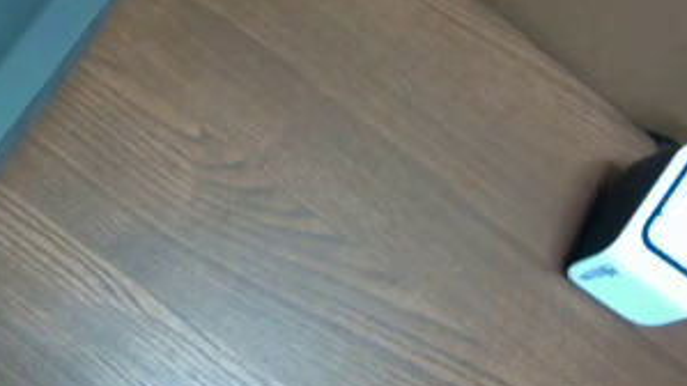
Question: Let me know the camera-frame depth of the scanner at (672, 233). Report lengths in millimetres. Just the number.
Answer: 612

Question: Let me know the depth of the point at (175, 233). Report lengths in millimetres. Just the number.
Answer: 521

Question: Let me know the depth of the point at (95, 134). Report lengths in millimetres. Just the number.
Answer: 514

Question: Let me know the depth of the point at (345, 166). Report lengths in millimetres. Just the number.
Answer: 592

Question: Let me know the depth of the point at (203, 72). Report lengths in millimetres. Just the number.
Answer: 562

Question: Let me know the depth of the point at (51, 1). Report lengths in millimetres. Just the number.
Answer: 250

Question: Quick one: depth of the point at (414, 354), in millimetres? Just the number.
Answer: 575

